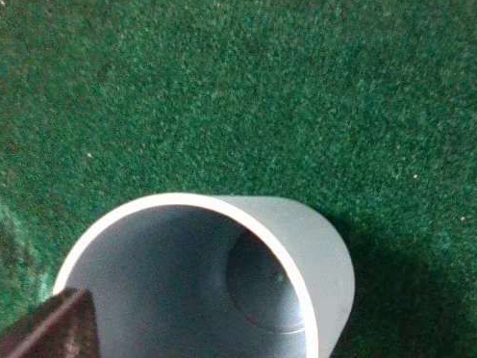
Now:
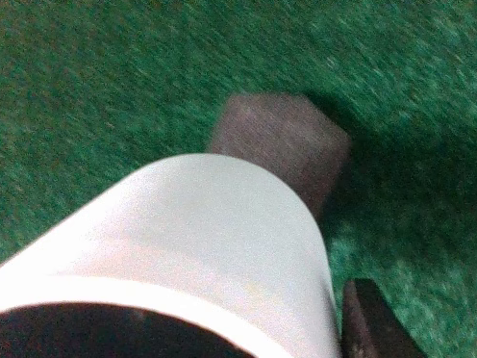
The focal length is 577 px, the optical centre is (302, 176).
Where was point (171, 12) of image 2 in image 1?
out of view
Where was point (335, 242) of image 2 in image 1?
out of view
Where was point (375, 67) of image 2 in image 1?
out of view
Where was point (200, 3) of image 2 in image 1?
out of view
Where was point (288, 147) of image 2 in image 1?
out of view
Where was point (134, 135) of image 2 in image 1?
out of view
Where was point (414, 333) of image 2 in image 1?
out of view
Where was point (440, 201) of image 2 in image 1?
out of view
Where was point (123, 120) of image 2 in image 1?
out of view
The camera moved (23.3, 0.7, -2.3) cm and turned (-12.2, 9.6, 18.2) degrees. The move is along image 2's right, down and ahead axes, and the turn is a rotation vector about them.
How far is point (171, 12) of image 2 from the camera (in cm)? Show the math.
In image 1: out of view, so can't triangulate
Depth by eye ≈ 25.6 cm
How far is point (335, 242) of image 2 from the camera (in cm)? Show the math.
In image 1: out of view, so can't triangulate
Depth by eye ≈ 27.8 cm
